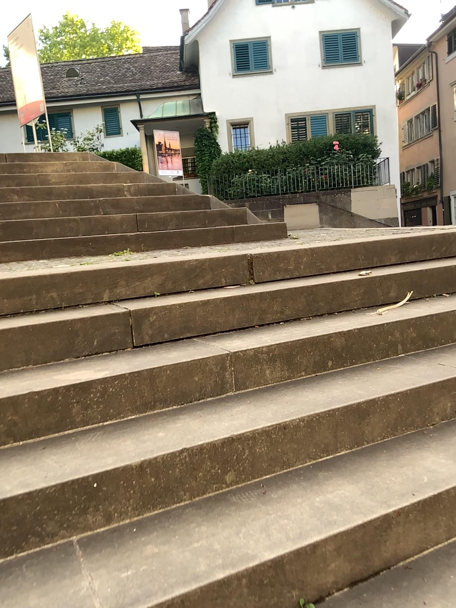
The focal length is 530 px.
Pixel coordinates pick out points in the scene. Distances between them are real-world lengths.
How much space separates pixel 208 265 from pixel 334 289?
60 cm

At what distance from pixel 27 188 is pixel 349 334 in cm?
344

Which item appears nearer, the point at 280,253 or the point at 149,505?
the point at 149,505

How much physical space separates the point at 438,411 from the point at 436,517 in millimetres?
513

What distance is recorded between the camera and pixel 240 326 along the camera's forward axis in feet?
7.18

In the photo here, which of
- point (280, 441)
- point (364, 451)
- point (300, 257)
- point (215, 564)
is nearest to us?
point (215, 564)

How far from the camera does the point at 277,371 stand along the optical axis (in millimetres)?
1912

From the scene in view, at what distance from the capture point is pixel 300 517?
1280 mm

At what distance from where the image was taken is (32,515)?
1235 mm

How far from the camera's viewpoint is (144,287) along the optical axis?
7.49ft

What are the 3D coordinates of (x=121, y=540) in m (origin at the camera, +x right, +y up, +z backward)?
(-0.25, -0.56, -1.25)

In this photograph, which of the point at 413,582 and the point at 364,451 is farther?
the point at 364,451

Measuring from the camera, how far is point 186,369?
1.76m

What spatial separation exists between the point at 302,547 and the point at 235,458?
13.8 inches

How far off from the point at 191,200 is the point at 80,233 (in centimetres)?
125

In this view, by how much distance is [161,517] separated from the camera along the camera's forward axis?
1.34 meters

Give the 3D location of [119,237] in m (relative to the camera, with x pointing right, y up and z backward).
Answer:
(-0.79, 0.48, -3.84)

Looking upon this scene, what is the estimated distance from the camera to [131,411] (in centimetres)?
166

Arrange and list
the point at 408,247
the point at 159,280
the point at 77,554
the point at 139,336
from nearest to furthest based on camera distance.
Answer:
the point at 77,554, the point at 139,336, the point at 159,280, the point at 408,247

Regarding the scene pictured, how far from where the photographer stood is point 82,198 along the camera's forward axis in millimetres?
4428

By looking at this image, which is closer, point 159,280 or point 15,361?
point 15,361

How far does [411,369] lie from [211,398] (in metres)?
0.76

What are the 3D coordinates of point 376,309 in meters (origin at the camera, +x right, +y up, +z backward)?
(0.66, -0.03, -2.33)
